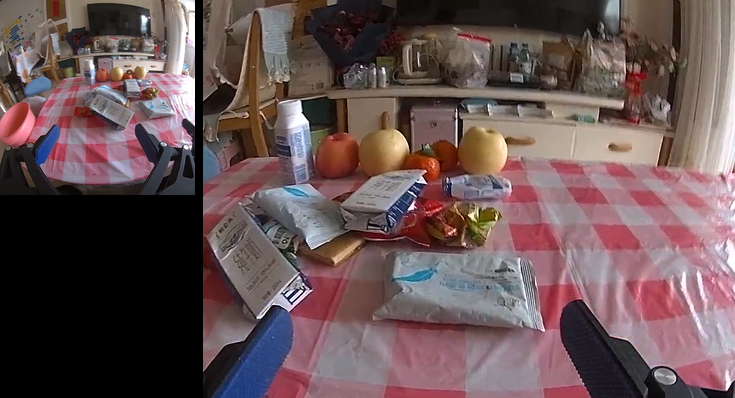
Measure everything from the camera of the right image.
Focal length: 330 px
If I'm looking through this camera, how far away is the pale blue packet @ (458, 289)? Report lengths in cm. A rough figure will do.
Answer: 28 centimeters
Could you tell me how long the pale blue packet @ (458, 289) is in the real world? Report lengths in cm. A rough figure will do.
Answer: 13 centimeters
